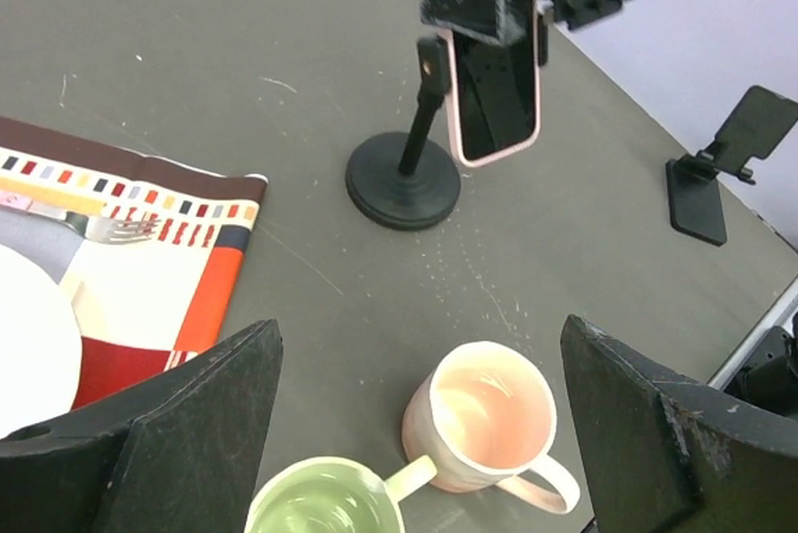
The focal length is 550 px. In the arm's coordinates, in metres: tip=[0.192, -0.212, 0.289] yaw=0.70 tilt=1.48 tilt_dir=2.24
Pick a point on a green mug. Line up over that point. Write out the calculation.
Green mug: pixel (323, 529)
Where the gripper would land: (312, 507)
Gap right in the image ≈ 0.010 m
Gap up in the image ≈ -0.012 m
Image right, in the arm's axes = (cos(yaw), sin(yaw)) = (cos(0.70), sin(0.70)) = (0.765, 0.644)
Image up, in the arm's axes = (-sin(yaw), cos(yaw)) = (-0.644, 0.765)
Move = gap right × image right + gap up × image up = 0.010 × (0.765, 0.644) + (-0.012) × (-0.644, 0.765) = (0.015, -0.003) m
New position = tip + move = (0.192, -0.212) + (0.015, -0.003) = (0.207, -0.215) m
Length of the move = √(0.015² + (-0.003)²) = 0.015 m
Lined up before moving (within 0.02 m)? 0.015 < 0.02, so yes
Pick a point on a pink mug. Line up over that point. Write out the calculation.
Pink mug: pixel (481, 415)
Where the gripper would land: (312, 507)
Gap right in the image ≈ 0.126 m
Gap up in the image ≈ 0.075 m
Image right, in the arm's axes = (cos(yaw), sin(yaw)) = (cos(0.70), sin(0.70)) = (0.765, 0.644)
Image up, in the arm's axes = (-sin(yaw), cos(yaw)) = (-0.644, 0.765)
Move = gap right × image right + gap up × image up = 0.126 × (0.765, 0.644) + 0.075 × (-0.644, 0.765) = (0.048, 0.139) m
New position = tip + move = (0.192, -0.212) + (0.048, 0.139) = (0.240, -0.073) m
Length of the move = √(0.048² + 0.139²) = 0.147 m
Lined up before moving (within 0.02 m)? 0.147 ≥ 0.02, so no
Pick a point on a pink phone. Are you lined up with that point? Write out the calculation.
Pink phone: pixel (494, 80)
Where the gripper would land: (312, 507)
Gap right in the image ≈ 0.073 m
Gap up in the image ≈ 0.235 m
Image right, in the arm's axes = (cos(yaw), sin(yaw)) = (cos(0.70), sin(0.70)) = (0.765, 0.644)
Image up, in the arm's axes = (-sin(yaw), cos(yaw)) = (-0.644, 0.765)
Move = gap right × image right + gap up × image up = 0.073 × (0.765, 0.644) + 0.235 × (-0.644, 0.765) = (-0.095, 0.227) m
New position = tip + move = (0.192, -0.212) + (-0.095, 0.227) = (0.097, 0.015) m
Length of the move = √((-0.095)² + 0.227²) = 0.246 m
Lined up (within 0.02 m)? 0.246 ≥ 0.02, so no
